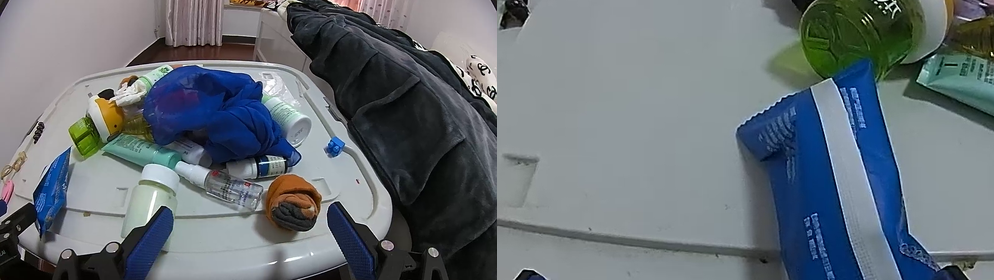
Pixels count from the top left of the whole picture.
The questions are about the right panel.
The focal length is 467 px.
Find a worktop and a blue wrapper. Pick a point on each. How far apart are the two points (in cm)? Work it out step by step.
Worktop: at (626, 79), depth ~ 21.0 cm
Blue wrapper: at (837, 224), depth ~ 13.3 cm
Gap in the image plane ~ 9.8 cm
Depth gap = 21.0 - 13.3 = 7.7 cm
Total distance = sqrt(gap in the image plane**2 + depth gap**2) = sqrt(9.8**2 + 7.7**2) = 12.5 cm
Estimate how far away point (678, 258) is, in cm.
16.0
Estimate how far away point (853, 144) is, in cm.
15.3
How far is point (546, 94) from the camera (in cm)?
20.1
